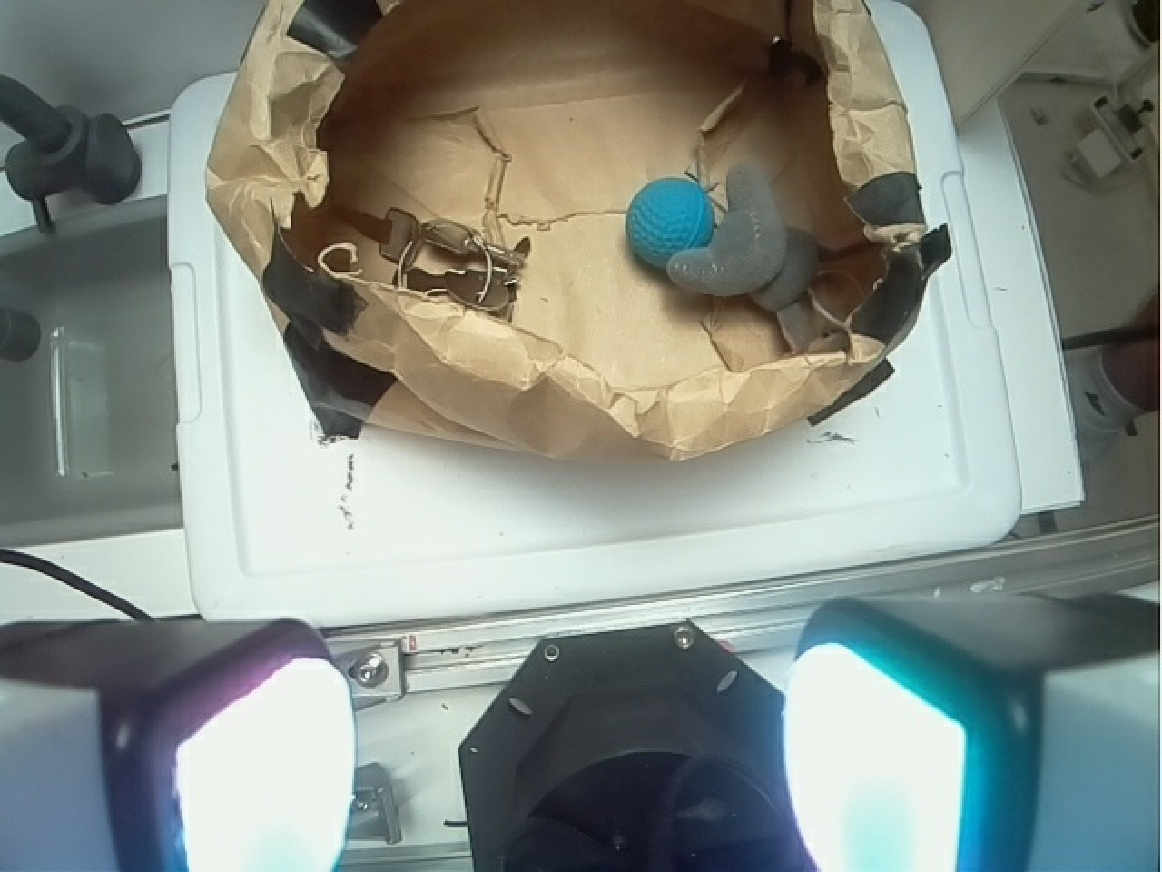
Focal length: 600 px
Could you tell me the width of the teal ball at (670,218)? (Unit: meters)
Roughly 0.042 m.
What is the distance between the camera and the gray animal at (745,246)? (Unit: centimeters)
The gray animal at (745,246) sits about 25.7 cm away.
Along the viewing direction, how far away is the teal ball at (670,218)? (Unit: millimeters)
It's 269 mm away.
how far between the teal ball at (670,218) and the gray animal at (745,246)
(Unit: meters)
Roughly 0.036 m in a straight line.
